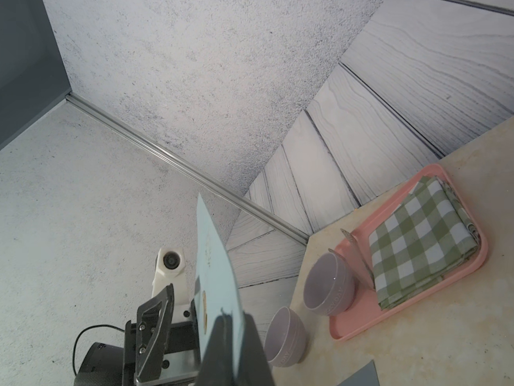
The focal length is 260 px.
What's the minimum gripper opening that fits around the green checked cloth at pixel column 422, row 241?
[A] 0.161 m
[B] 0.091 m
[A] 0.161 m
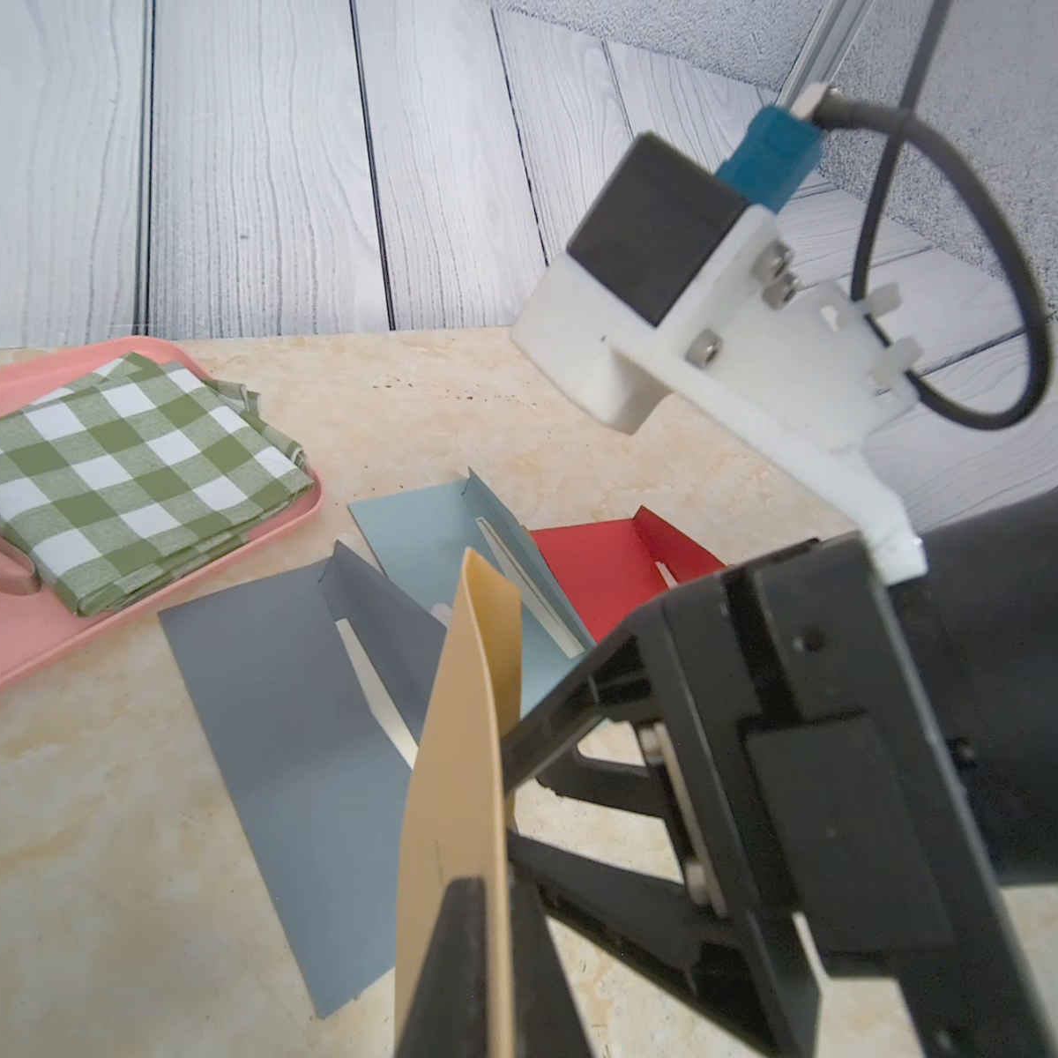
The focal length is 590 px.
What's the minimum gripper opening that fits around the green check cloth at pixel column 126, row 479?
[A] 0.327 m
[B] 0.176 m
[B] 0.176 m
